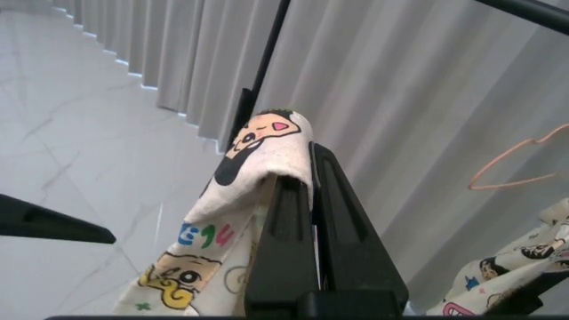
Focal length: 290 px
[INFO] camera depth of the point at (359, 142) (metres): 1.23
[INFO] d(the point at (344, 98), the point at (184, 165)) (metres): 0.89
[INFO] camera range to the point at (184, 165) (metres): 1.52
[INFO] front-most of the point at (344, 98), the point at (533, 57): point at (533, 57)
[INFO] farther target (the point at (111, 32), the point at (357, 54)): point at (111, 32)
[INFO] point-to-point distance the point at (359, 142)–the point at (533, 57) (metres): 0.61
